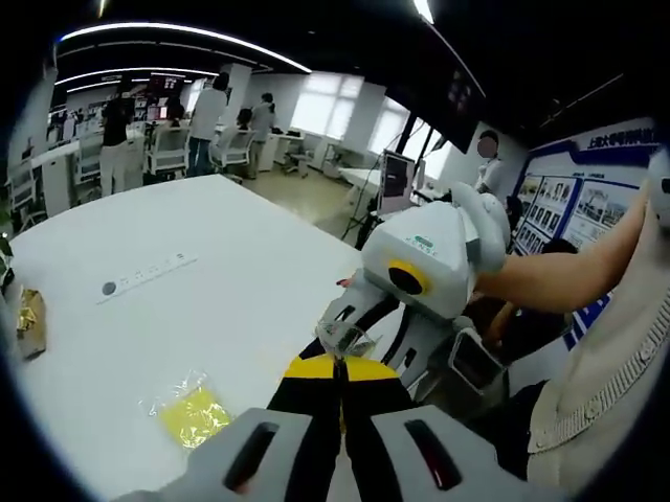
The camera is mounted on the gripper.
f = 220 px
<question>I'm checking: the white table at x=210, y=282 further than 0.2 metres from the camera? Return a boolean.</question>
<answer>true</answer>
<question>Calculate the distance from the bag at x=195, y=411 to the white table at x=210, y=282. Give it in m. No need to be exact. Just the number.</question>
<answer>0.3</answer>
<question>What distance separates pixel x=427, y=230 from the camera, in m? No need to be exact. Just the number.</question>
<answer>0.1</answer>
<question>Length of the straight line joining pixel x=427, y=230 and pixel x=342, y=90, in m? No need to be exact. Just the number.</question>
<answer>5.5</answer>
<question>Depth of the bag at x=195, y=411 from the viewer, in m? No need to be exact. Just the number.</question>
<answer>0.2</answer>
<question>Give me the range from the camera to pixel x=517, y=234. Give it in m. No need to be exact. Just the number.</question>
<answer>2.5</answer>
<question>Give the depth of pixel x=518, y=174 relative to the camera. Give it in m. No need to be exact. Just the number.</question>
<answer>3.1</answer>
